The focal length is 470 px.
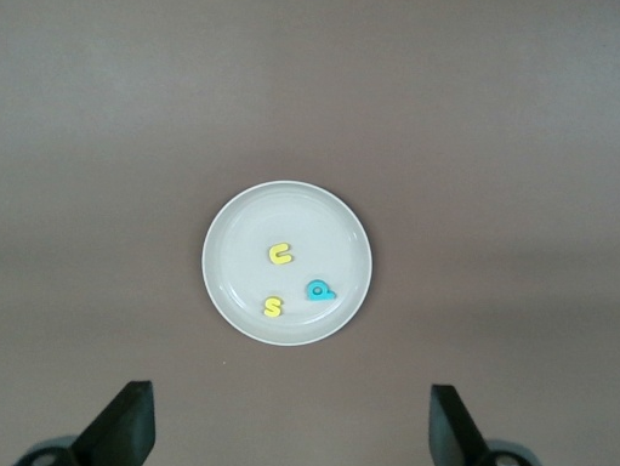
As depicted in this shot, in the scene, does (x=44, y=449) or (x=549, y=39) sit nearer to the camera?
(x=44, y=449)

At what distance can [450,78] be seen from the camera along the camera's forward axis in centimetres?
52.3

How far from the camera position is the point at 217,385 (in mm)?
610

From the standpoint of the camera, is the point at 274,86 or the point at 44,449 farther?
the point at 274,86

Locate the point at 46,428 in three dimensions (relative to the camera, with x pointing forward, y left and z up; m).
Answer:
(0.637, 0.350, -0.261)

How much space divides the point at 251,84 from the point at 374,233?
225 mm

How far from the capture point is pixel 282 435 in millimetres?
617

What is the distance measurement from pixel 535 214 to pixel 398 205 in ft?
0.535

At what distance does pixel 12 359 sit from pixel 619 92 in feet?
2.667

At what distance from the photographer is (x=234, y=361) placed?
603 millimetres

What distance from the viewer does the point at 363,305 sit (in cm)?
57.8

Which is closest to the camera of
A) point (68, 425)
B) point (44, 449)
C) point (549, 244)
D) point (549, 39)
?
point (44, 449)

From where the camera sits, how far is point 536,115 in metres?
0.525

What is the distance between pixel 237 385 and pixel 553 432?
411mm

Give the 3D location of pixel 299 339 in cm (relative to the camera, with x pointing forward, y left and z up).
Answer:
(57.4, 1.3, -12.9)

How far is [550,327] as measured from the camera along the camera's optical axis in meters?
0.568

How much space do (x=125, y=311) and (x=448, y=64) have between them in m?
0.490

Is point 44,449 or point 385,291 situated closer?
point 44,449

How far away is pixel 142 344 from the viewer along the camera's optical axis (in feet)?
1.990

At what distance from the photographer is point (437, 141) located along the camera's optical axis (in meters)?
0.537

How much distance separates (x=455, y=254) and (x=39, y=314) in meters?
0.528

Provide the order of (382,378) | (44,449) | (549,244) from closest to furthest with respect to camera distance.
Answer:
(44,449)
(549,244)
(382,378)

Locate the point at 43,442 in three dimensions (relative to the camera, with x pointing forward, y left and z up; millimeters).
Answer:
(641, 357, -280)
